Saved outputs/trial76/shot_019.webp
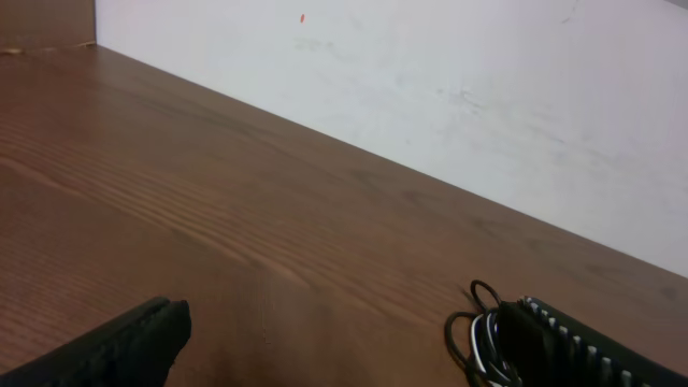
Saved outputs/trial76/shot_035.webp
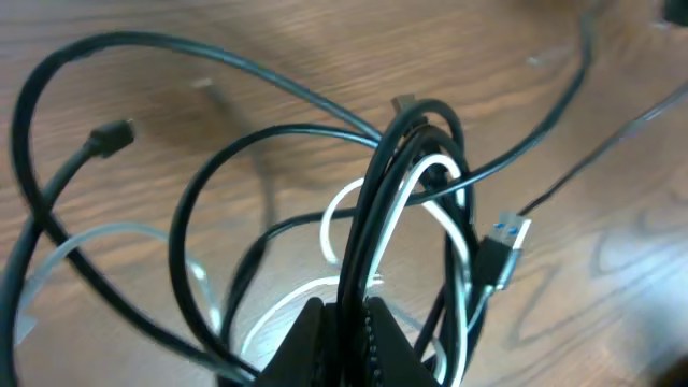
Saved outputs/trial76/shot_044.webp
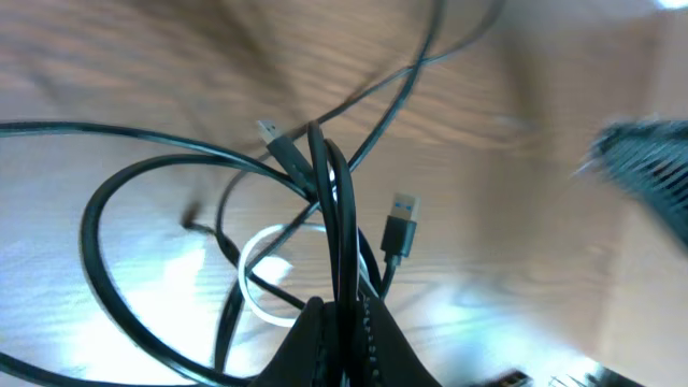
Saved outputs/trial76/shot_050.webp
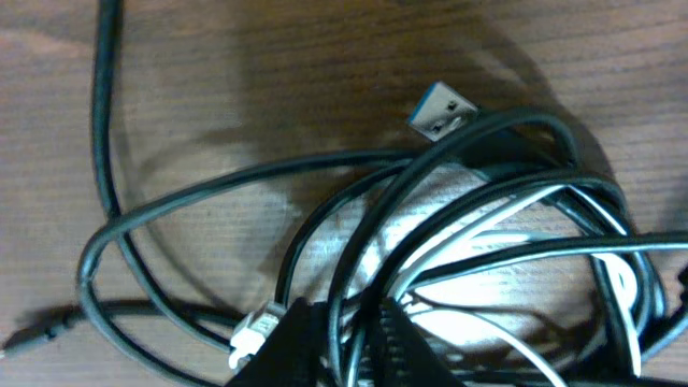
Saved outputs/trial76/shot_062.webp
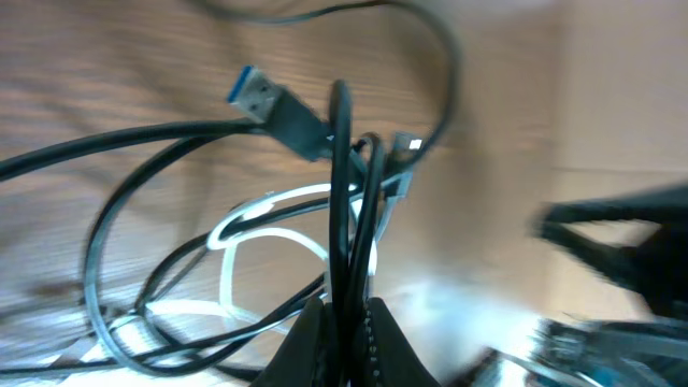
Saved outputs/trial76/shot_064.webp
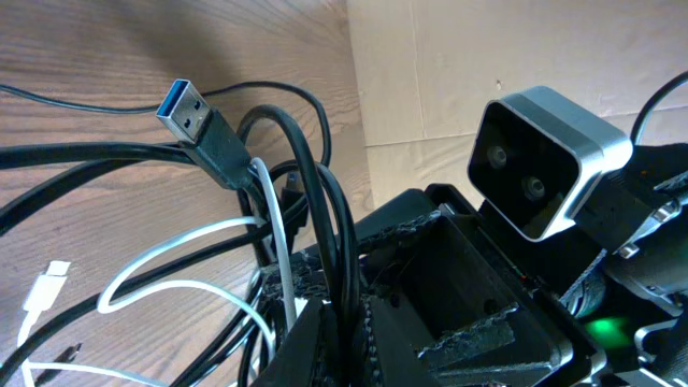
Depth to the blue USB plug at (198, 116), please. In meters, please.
0.113 metres.
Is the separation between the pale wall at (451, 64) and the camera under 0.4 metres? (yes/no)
No.
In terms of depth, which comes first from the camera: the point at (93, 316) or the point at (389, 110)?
The point at (93, 316).
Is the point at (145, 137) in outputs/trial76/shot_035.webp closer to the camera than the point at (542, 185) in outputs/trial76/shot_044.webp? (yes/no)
Yes.
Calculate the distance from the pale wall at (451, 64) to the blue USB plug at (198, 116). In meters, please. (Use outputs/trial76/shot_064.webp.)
0.887 metres.
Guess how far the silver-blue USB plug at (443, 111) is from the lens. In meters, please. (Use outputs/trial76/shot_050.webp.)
0.096 metres.
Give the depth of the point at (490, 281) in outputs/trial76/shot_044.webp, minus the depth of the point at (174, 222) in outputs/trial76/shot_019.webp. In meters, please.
0.204 metres.
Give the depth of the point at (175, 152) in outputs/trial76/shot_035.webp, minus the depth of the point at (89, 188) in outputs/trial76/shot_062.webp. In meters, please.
0.072 metres.
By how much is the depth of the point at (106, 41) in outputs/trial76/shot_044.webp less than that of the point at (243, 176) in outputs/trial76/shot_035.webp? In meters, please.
0.075 metres.
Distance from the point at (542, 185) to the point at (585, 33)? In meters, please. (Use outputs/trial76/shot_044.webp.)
0.262 metres.
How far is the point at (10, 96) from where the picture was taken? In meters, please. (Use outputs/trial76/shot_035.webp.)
0.266 metres.
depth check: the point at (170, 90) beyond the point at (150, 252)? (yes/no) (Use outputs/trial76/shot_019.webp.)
Yes.
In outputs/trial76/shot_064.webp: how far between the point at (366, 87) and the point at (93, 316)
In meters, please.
0.830 metres.
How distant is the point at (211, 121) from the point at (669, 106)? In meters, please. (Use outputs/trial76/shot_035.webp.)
0.595 metres.
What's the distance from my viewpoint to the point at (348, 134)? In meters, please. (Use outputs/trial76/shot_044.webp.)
0.351 metres.
